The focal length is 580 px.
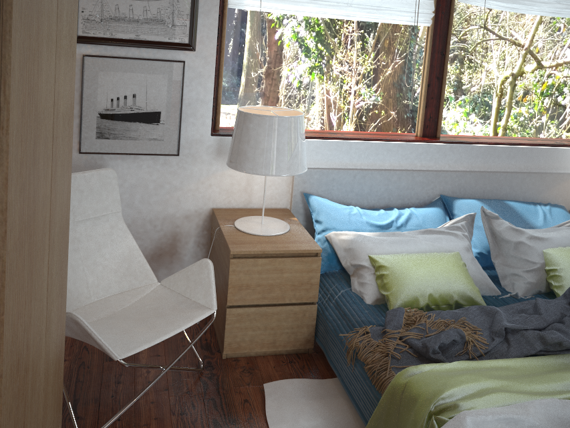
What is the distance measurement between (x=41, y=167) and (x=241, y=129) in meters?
1.77

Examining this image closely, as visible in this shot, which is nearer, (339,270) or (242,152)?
(242,152)

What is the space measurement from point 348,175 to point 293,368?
3.58 feet

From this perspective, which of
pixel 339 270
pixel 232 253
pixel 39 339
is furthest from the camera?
pixel 339 270

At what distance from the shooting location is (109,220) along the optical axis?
274cm

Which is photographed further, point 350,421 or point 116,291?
point 116,291

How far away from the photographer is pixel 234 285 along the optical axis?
8.88ft

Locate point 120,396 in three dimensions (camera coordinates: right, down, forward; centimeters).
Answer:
(-66, 71, 251)

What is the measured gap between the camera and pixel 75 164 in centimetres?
297

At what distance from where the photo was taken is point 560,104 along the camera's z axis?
376 cm

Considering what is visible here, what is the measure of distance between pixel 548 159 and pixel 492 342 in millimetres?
1771

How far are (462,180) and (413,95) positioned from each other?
1.91 feet

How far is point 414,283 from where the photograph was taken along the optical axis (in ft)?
8.87

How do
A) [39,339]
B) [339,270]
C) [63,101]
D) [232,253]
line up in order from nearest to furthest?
[39,339]
[63,101]
[232,253]
[339,270]

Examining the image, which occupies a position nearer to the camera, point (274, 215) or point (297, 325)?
point (297, 325)

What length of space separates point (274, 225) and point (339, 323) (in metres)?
0.57

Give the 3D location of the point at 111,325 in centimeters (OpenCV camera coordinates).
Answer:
(-69, 43, 245)

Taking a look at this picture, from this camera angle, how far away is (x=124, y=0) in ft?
9.00

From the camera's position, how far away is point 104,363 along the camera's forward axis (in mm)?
2711

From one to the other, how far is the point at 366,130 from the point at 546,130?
1.26 metres

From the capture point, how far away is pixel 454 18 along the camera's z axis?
3390 millimetres

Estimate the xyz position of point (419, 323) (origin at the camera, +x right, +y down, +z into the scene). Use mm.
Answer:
(541, 426, 2480)

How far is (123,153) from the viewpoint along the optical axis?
2.99m
